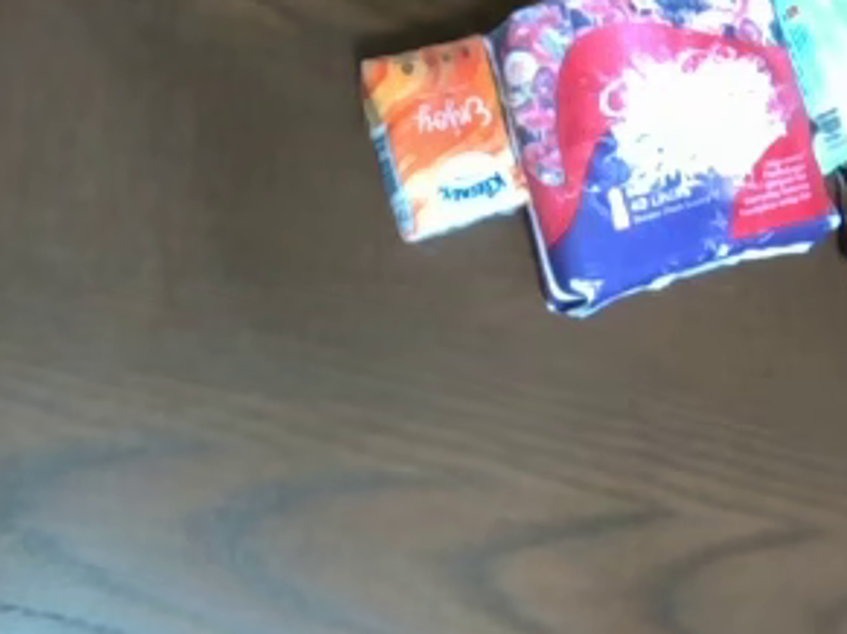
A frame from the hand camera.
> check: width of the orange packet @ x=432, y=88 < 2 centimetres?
no
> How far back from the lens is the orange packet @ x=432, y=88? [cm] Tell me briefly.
Approximately 38.5 centimetres.
